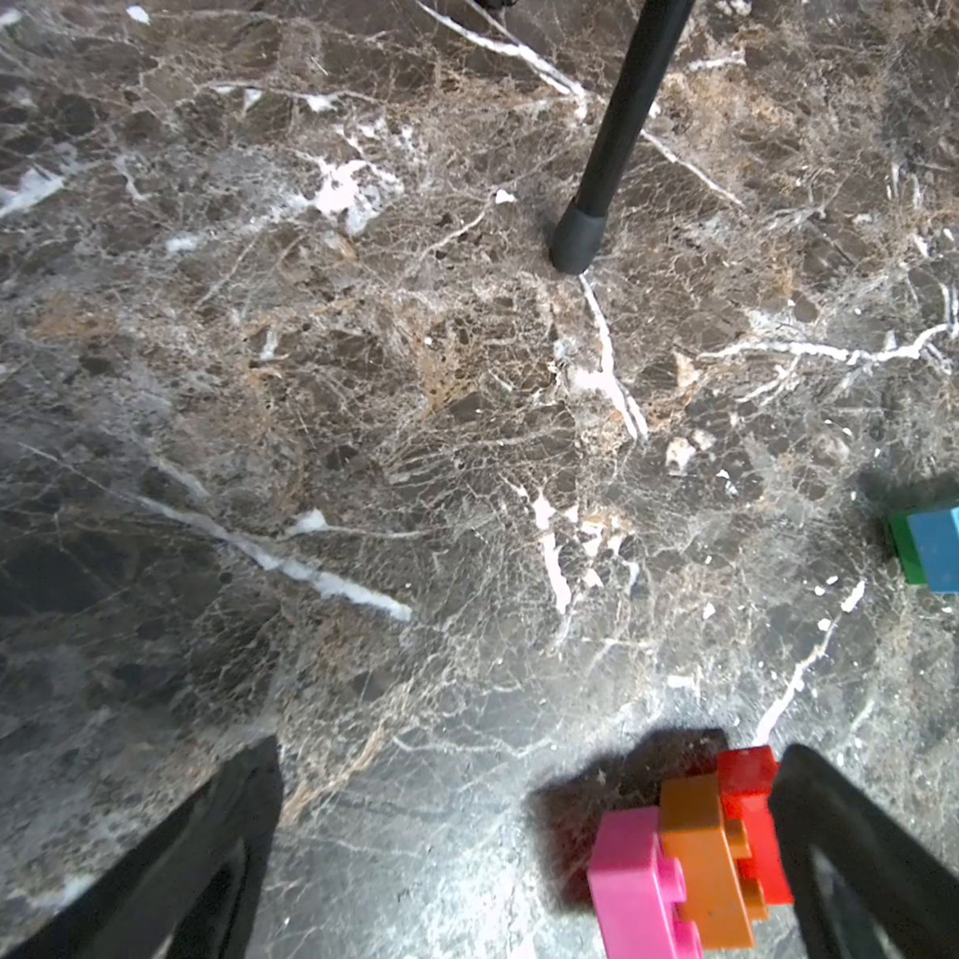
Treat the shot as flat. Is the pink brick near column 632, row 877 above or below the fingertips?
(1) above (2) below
(2)
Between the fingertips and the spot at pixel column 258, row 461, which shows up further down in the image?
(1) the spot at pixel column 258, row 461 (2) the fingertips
(2)
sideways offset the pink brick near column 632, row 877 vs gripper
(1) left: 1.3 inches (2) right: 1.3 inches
(2)
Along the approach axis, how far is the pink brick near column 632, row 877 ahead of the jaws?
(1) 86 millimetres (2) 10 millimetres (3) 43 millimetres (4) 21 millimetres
(4)
